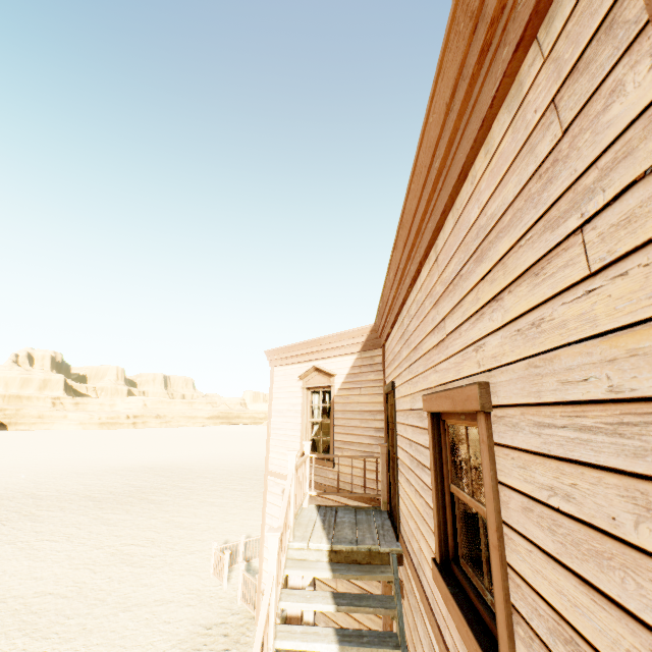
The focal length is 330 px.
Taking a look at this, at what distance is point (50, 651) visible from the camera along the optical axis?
7309mm

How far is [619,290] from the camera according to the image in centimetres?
80

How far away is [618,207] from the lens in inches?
31.6

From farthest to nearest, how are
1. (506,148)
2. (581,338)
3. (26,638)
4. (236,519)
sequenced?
(236,519), (26,638), (506,148), (581,338)

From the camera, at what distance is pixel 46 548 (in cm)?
1262

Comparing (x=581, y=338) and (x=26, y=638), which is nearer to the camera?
(x=581, y=338)

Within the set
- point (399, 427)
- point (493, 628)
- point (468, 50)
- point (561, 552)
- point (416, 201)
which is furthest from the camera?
point (399, 427)

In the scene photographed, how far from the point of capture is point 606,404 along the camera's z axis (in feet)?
2.77

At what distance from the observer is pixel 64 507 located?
17.8 m

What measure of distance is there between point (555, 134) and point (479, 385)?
1037 mm

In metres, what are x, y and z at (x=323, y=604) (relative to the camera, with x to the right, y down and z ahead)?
(-0.03, 3.17, 3.71)

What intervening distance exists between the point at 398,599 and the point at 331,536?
1179 mm

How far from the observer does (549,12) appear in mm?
1081

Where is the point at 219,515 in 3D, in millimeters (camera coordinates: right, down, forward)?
(-5506, 9826, 16859)

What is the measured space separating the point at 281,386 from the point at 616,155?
910 centimetres

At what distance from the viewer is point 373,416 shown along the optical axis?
21.9 feet

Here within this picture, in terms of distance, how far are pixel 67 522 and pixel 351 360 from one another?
17541mm

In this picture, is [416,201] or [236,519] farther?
[236,519]

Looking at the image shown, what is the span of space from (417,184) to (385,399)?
15.1 ft

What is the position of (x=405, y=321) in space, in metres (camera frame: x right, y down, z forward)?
(0.98, -0.06, 3.98)

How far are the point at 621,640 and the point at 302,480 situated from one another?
5282 mm

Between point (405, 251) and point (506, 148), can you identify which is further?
point (405, 251)

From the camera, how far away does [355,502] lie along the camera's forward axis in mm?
6621
